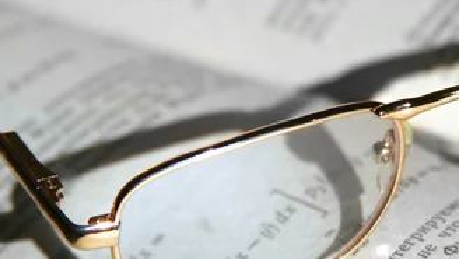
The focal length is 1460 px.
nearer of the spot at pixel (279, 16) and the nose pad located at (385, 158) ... the nose pad located at (385, 158)
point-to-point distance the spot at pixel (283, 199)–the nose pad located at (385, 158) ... 0.7 in
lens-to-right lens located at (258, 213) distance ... 9.6 in
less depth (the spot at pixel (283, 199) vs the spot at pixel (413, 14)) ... the spot at pixel (283, 199)
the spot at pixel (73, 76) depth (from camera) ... 10.8 in
